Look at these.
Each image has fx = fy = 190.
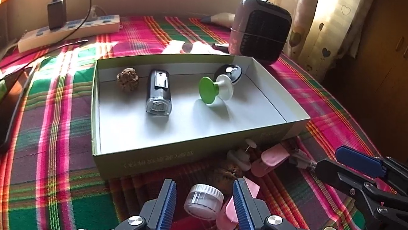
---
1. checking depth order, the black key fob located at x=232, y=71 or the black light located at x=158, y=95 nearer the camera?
The black light is nearer.
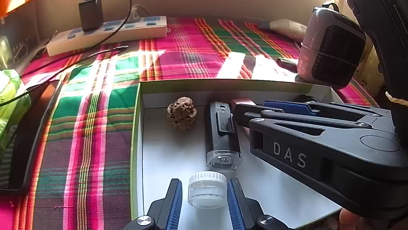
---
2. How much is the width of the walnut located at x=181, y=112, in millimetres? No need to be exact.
Close to 25 millimeters.
